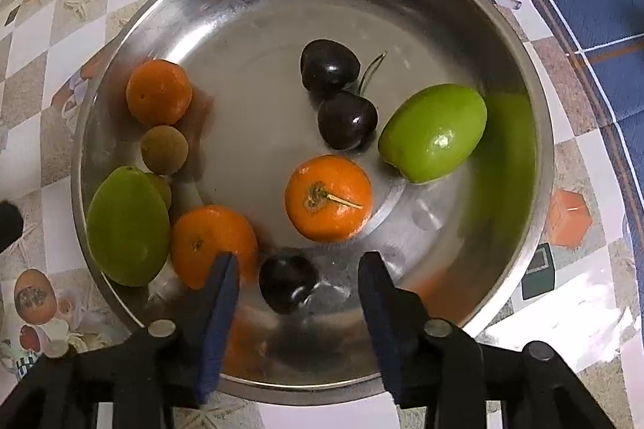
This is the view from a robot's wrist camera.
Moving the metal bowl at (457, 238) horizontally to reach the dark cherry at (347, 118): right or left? left
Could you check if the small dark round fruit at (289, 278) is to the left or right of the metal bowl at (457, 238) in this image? left
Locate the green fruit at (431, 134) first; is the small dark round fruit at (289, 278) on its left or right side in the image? left
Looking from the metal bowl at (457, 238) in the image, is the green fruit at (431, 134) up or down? up
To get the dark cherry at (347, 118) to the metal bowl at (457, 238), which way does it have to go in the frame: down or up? down
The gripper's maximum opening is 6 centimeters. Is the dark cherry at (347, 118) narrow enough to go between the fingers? yes
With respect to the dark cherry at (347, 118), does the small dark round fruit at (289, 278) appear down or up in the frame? down
